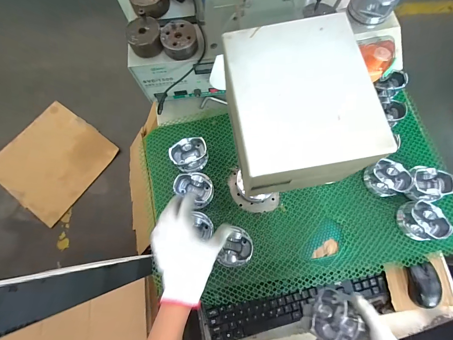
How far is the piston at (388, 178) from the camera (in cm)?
53.3
